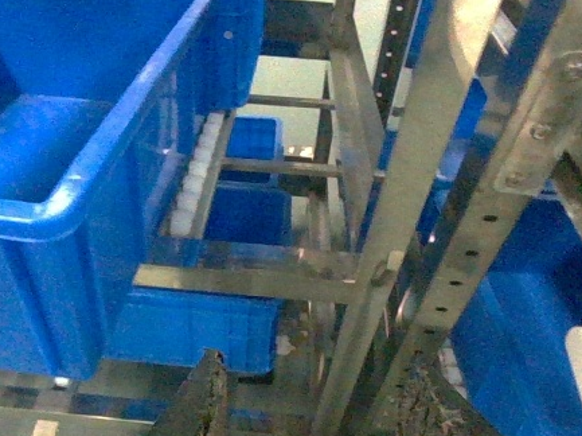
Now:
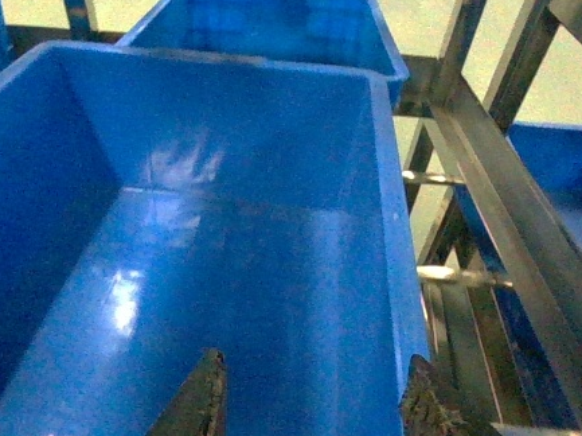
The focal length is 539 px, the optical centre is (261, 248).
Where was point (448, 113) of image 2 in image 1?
[342, 53]
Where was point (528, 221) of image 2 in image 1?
[368, 121]
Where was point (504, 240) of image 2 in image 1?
[350, 139]
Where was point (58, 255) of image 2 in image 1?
out of view
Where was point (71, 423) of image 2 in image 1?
out of view
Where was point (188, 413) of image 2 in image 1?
on the gripper
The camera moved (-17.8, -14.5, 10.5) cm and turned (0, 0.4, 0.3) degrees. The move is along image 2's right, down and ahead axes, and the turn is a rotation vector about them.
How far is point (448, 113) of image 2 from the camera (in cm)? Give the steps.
In image 1: (342, 53)
Lens distortion: small
Corrected for the turn = (342, 53) rotated by (0, -0.4, -0.3) degrees = (337, 53)
Disparity in x = 337 − 448 = -111 px
Pixels from centre = 337 − 261 = 76 px
Depth = (focal length × move right − pixels from centre × move ahead) ÷ disparity = (539 × (-17.8) − 76 × 10.5) ÷ (-111) = (-9594.2 − 798) ÷ (-111) = -10392.2 ÷ (-111) = 93.6 cm
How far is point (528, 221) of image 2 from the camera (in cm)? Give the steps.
In image 1: (368, 121)
Lens distortion: small
Corrected for the turn = (368, 121) rotated by (0, -0.4, -0.3) degrees = (363, 121)
Disparity in x = 363 − 528 = -165 px
Pixels from centre = 363 − 261 = 102 px
Depth = (focal length × move right − pixels from centre × move ahead) ÷ disparity = (539 × (-17.8) − 102 × 10.5) ÷ (-165) = (-9594.2 − 1071) ÷ (-165) = -10665.2 ÷ (-165) = 64.6 cm
